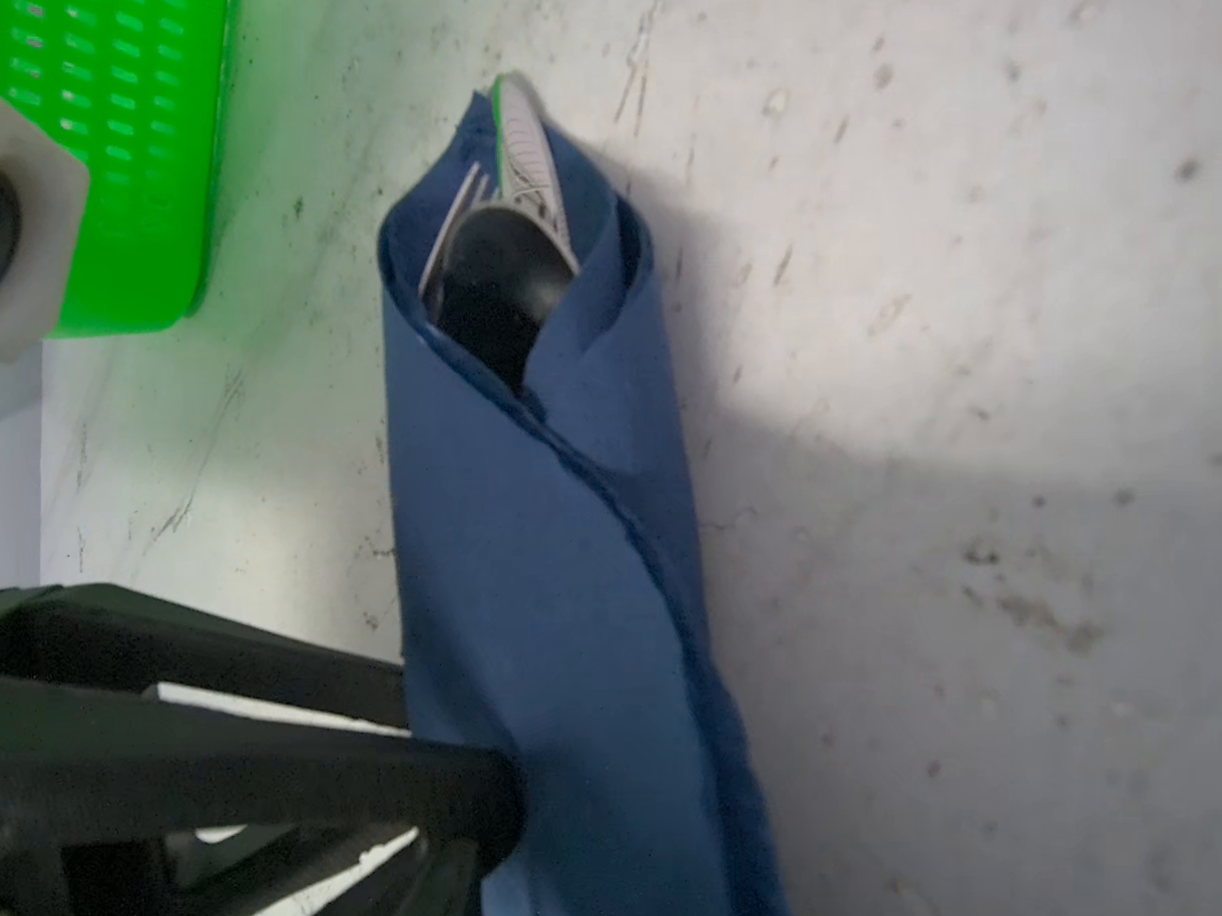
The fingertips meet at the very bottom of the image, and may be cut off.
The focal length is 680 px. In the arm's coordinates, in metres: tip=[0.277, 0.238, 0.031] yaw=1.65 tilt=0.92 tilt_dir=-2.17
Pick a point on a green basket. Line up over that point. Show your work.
Green basket: pixel (74, 5)
Where the gripper would land: (572, 870)
Error right in the image ≈ -0.168 m
Error up in the image ≈ 0.188 m
Image right, in the arm's axes = (cos(yaw), sin(yaw)) = (cos(1.65), sin(1.65)) = (-0.079, 0.997)
Image up, in the arm's axes = (-sin(yaw), cos(yaw)) = (-0.997, -0.079)
Move = error right × image right + error up × image up = -0.168 × (-0.079, 0.997) + 0.188 × (-0.997, -0.079) = (-0.174, -0.182) m
Target = tip + move = (0.277, 0.238) + (-0.174, -0.182) = (0.103, 0.056) m
Length of the move = √((-0.174)² + (-0.182)²) = 0.252 m
Lined up to begin with (within 0.02 m)? 0.252 ≥ 0.02, so no
